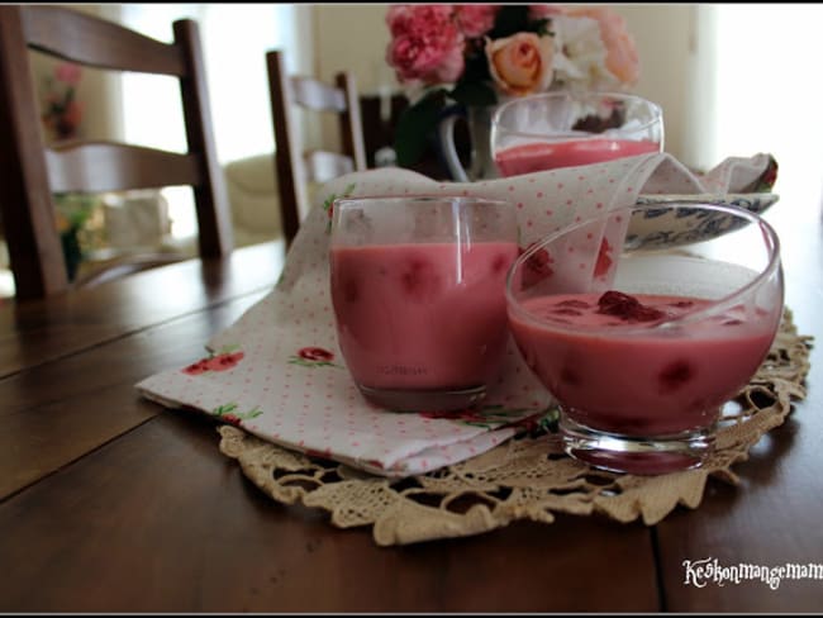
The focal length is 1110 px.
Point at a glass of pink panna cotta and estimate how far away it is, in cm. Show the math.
Pixel: (648, 327)
Edges: (562, 441), (742, 210)
Apparent size = sqrt((742 - 562)^2 + (441 - 210)^2) = 293 px
Physical size ≈ 11.1 cm
Distance = focal length * physical size / apparent size = 1110 * 11.1 / 293 = 42.1 cm
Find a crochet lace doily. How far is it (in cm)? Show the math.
Pixel: (522, 472)
Edges: (274, 498), (800, 397)
Apparent size = sqrt((800 - 274)^2 + (498 - 397)^2) = 536 px
Physical size ≈ 19.5 cm
Distance = focal length * physical size / apparent size = 1110 * 19.5 / 536 = 40.4 cm
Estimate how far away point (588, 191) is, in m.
0.497
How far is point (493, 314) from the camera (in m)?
0.476
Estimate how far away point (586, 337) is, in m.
0.407
